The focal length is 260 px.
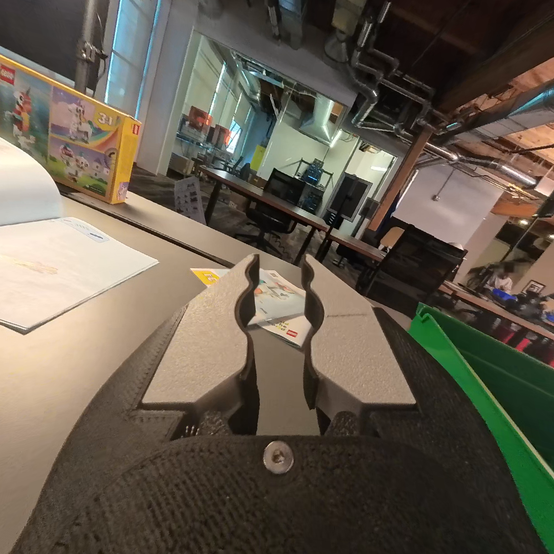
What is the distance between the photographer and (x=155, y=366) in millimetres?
73

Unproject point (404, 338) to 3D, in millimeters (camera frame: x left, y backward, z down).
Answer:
(-40, -80, 20)

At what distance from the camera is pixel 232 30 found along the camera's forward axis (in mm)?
4205

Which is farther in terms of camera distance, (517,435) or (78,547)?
(517,435)

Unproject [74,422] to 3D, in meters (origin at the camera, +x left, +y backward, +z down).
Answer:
(0.108, -0.138, 0.078)

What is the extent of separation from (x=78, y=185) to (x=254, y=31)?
209.16 inches

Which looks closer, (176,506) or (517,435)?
(176,506)

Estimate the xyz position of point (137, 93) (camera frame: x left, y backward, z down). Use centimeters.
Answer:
(234.7, -440.2, -308.2)

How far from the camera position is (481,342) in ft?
0.838

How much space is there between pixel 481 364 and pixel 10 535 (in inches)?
13.80

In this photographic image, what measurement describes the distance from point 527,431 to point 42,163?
750 millimetres

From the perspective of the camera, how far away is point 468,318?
481.2 centimetres

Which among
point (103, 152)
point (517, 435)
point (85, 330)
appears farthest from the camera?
point (103, 152)

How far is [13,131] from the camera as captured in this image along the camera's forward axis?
1.340ft

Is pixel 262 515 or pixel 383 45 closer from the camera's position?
pixel 262 515

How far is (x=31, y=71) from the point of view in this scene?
0.383 m

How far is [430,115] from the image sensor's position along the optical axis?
425.4cm

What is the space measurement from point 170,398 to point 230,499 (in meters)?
0.029

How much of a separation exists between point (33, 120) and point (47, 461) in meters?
0.507

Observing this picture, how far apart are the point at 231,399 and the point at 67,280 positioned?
0.783 feet

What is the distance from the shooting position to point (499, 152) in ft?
15.116

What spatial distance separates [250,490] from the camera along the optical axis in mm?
45

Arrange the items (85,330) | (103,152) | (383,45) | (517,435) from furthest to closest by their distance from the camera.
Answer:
(383,45) → (103,152) → (85,330) → (517,435)
